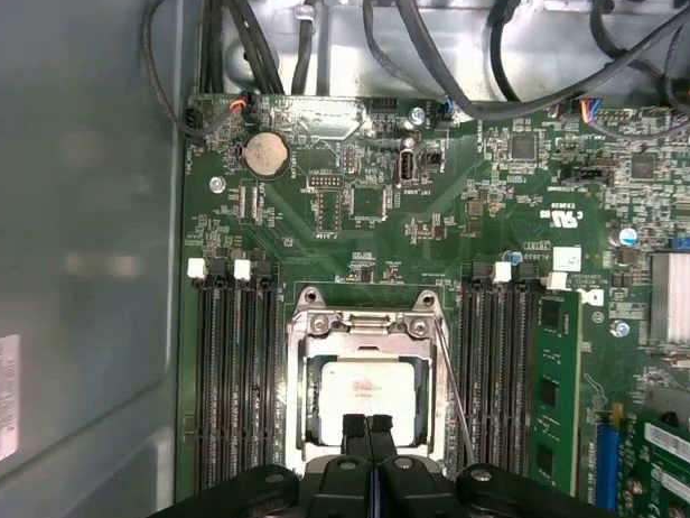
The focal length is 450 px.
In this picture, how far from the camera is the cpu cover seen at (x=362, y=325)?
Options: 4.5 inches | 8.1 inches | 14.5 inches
8.1 inches

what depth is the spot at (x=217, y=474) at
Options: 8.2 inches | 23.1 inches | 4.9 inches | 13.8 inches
8.2 inches

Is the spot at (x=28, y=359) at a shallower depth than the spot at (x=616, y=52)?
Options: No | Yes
Yes

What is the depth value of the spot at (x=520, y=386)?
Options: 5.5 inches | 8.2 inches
8.2 inches

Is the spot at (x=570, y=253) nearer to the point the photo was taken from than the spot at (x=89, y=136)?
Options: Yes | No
No

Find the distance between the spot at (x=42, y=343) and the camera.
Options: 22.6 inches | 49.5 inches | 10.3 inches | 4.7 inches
4.7 inches

